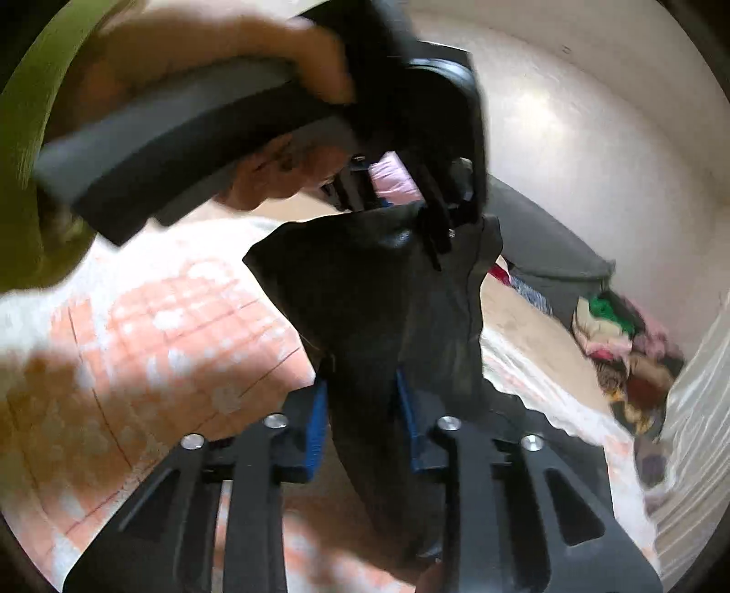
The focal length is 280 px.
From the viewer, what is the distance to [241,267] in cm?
34.7

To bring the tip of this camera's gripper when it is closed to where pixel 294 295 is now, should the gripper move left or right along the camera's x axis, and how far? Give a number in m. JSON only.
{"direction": "left", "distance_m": 0.030}

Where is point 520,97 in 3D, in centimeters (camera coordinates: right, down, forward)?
(129.0, -166.1, 157.8)

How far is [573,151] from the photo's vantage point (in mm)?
1505

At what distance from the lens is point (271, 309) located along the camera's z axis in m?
0.308

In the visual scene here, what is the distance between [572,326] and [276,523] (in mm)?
2103

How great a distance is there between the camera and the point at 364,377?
111 millimetres

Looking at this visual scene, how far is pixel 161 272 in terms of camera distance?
0.240 m

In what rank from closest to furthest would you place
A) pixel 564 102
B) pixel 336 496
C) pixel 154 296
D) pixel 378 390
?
pixel 378 390, pixel 336 496, pixel 154 296, pixel 564 102

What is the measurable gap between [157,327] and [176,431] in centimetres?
9.9

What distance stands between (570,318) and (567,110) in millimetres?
1693

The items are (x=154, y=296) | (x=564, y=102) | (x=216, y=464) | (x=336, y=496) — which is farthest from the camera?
(x=564, y=102)

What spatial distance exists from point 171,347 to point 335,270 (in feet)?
0.531

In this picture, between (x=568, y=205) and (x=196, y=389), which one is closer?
(x=196, y=389)

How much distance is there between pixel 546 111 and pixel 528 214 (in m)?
0.969

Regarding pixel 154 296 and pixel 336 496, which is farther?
pixel 154 296

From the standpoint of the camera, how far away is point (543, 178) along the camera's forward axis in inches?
66.79

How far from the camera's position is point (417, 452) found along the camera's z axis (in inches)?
2.68

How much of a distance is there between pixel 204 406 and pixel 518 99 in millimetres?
2632

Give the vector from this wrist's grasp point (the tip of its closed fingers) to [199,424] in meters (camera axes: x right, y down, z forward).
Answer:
(-0.107, 0.044, 0.017)

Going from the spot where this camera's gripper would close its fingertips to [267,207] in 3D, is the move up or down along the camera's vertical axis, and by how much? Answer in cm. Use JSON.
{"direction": "up", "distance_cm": 27.2}

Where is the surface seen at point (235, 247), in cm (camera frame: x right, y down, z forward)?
(-19.0, -7.9, 38.3)

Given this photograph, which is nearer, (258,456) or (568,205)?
(258,456)

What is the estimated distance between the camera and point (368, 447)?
112 millimetres

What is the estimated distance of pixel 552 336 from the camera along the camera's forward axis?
3.481ft

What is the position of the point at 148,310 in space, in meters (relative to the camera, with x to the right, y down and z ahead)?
(-0.191, 0.010, 0.196)

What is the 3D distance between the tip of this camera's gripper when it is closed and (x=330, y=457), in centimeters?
9.3
